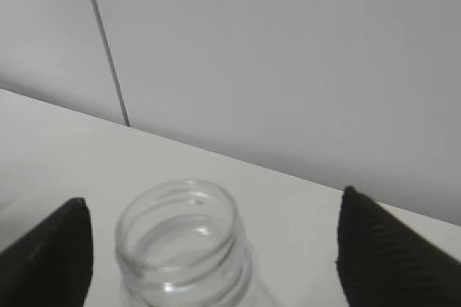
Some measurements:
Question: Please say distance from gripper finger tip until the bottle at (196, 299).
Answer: I estimate 18.9 centimeters.

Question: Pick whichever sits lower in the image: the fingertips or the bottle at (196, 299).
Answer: In the image, the bottle at (196, 299) appears lower than the fingertips.

